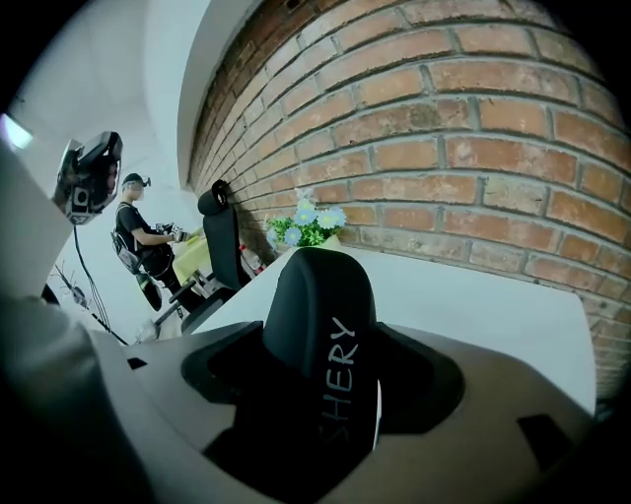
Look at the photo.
Report the depth value at the spot at pixel (362, 126). [cm] Number only.
Answer: 21.5
What is the depth value of the black lettered case at (317, 296), in cm? Number only.
Answer: 9.3
closer to camera: the spot at pixel (277, 206) or the spot at pixel (411, 182)?
Answer: spot at pixel (411, 182)
How far from the camera would you say the spot at pixel (256, 139) is, in cm? Number only.
Answer: 39.0
Is the spot at pixel (426, 271) or is the spot at pixel (309, 364) the farther one from the camera?
Answer: spot at pixel (426, 271)
I want to know how far the spot at pixel (285, 178) is from the camera. [cm] Number only.
Answer: 42.5
Measure how far the black lettered case at (317, 296) and the spot at pixel (285, 178) are from each other. [cm] Number only.
Answer: 43.0
How far do you reckon the spot at pixel (362, 126) is from the spot at pixel (426, 271), in cm? Number only.
Answer: 31.0
